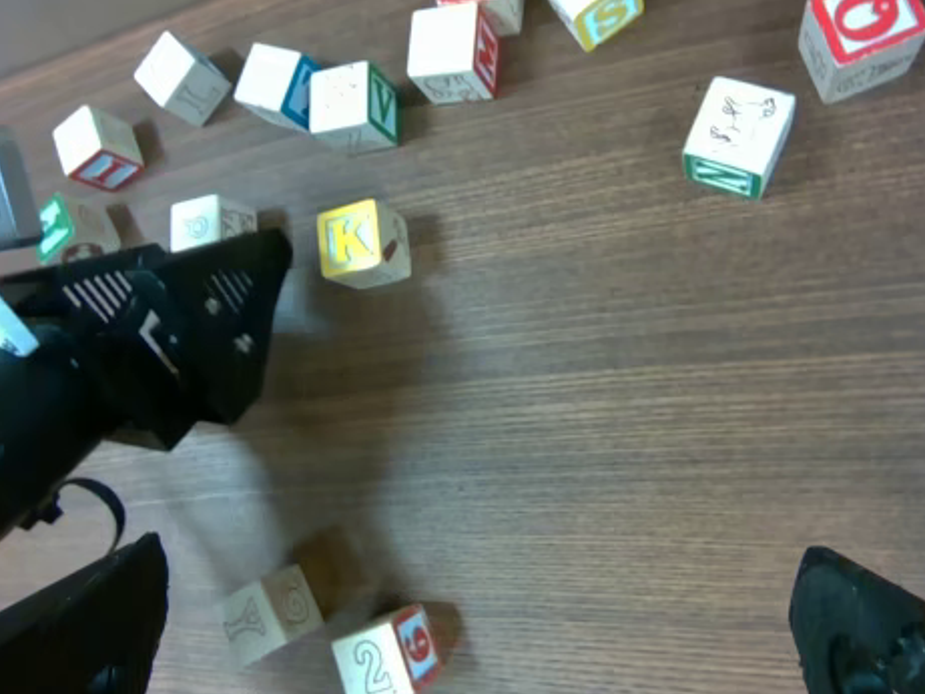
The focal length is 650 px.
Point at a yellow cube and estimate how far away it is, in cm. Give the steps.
Location: (362, 233)
Edges: (319, 250), (408, 238)
Span in pixels = sqrt((408 - 319)^2 + (250 - 238)^2) = 90 px
Actual span: about 4.0 cm
Distance = focal length * actual span / span in pixels = 650 * 4.0 / 90 = 28.9 cm
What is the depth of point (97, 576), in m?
0.080
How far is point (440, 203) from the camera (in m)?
0.301
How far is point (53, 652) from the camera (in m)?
0.070
